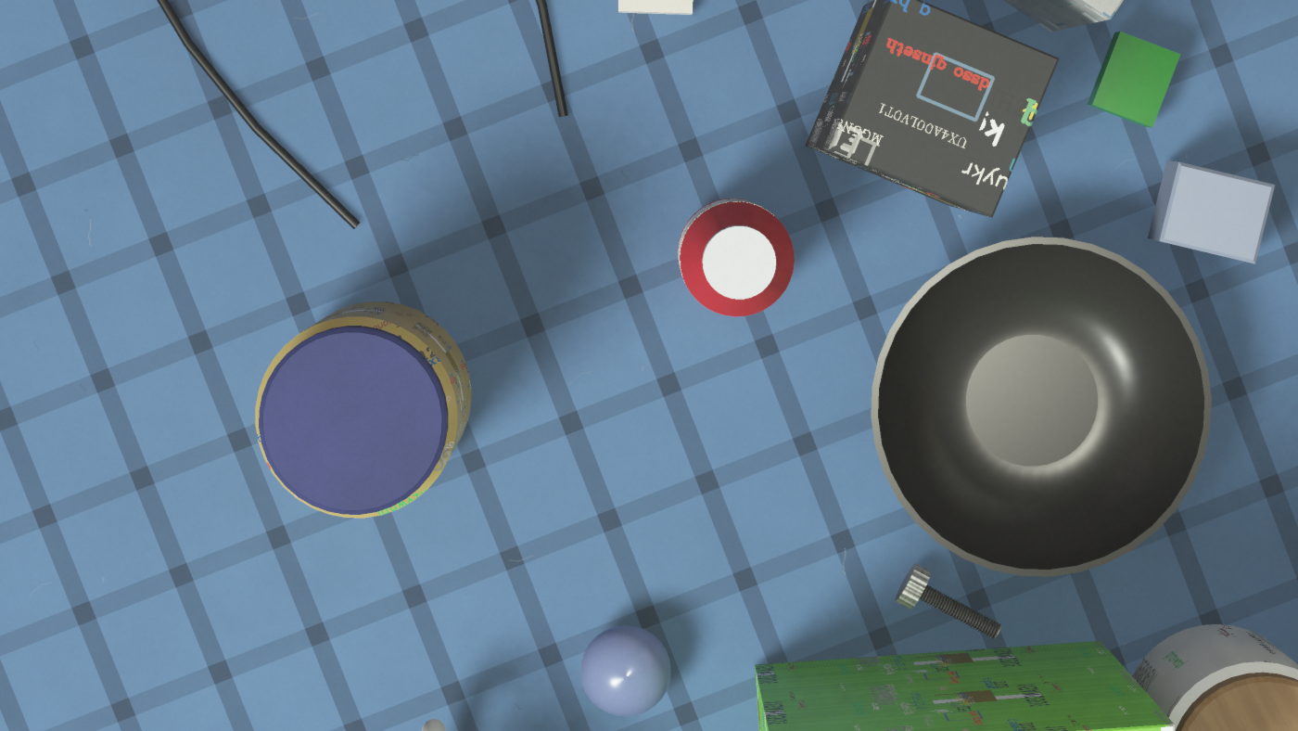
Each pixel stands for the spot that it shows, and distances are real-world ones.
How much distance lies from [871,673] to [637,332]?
0.599 ft

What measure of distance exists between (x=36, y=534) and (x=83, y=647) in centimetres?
5.4

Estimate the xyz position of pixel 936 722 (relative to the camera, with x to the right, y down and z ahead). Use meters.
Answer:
(0.114, 0.141, 1.435)

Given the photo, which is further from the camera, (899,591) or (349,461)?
(899,591)

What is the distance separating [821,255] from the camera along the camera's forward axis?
1.605m

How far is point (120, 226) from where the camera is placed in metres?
1.604

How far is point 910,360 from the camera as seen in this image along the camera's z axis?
1591 mm

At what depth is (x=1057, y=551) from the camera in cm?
158.7

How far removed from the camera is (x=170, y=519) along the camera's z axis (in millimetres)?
1612

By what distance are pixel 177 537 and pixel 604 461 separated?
0.193 metres

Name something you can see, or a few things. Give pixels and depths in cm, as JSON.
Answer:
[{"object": "bolt", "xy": [941, 601], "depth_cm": 160.3}, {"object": "bowl", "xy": [1041, 406], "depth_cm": 160.6}]

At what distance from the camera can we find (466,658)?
161.7 cm

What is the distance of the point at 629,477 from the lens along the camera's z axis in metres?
1.612

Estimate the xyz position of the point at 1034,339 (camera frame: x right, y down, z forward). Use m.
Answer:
(0.170, -0.011, 1.604)

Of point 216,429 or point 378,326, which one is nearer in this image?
point 378,326

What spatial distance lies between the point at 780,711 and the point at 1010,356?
21.6 centimetres

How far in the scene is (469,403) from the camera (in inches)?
62.51
